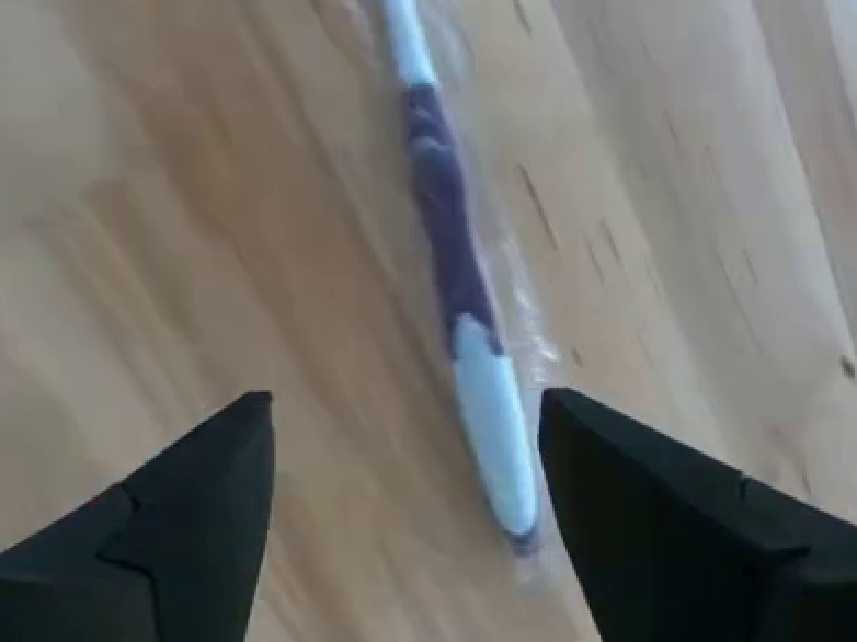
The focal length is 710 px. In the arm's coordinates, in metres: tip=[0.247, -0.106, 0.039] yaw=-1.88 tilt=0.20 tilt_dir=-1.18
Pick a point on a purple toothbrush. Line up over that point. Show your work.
Purple toothbrush: at (461, 250)
Where the gripper would land: (360, 319)
Offset right in the picture ≈ 0.022 m
Offset up in the picture ≈ 0.016 m
Picture right, in the arm's axes = (cos(yaw), sin(yaw)) = (cos(-1.88), sin(-1.88)) = (-0.304, -0.953)
Picture up, in the arm's axes = (-sin(yaw), cos(yaw)) = (0.953, -0.304)
Move = offset right * picture right + offset up * picture up = 0.022 * (-0.304, -0.953) + 0.016 * (0.953, -0.304) = (0.009, -0.026) m
New position = tip + move = (0.247, -0.106) + (0.009, -0.026) = (0.256, -0.132) m
Distance to move = sqrt(0.009^2 + (-0.026)^2) = 0.028 m
Already lined up (within 0.02 m)? 0.028 >= 0.02, so no
